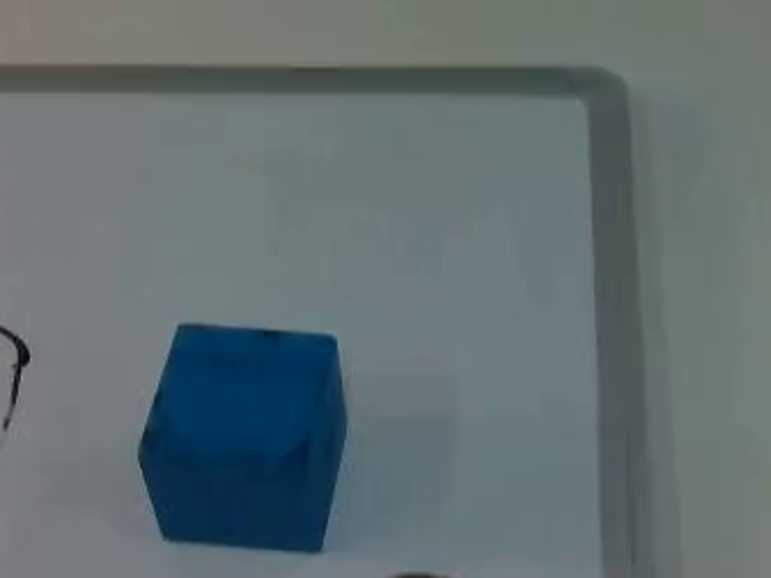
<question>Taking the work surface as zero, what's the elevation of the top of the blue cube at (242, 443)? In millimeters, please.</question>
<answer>roughly 54 millimetres</answer>
